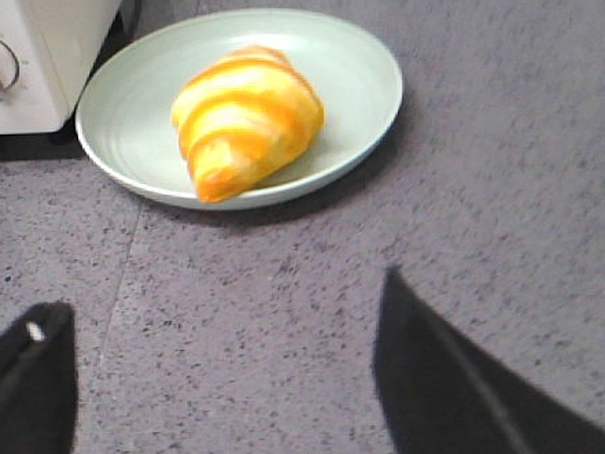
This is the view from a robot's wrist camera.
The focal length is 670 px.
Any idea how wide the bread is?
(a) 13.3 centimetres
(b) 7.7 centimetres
b
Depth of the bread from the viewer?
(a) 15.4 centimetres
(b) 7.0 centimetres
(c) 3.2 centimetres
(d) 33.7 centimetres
d
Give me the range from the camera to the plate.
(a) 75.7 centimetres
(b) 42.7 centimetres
b
